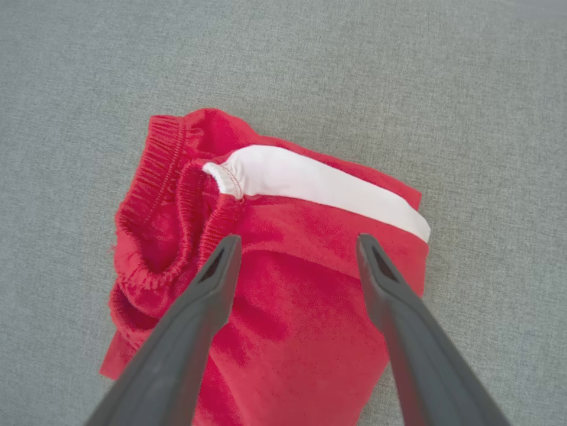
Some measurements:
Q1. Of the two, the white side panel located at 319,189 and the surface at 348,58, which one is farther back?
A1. It would be the surface at 348,58.

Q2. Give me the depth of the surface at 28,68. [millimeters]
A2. That's 227 millimeters.

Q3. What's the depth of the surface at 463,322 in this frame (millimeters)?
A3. I'd estimate 161 millimeters.

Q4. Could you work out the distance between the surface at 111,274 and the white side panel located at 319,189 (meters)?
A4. My estimate is 0.146 meters.

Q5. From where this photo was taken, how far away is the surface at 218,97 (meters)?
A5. Roughly 0.200 meters.

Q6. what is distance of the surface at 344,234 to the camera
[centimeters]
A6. Approximately 14.6 centimeters.

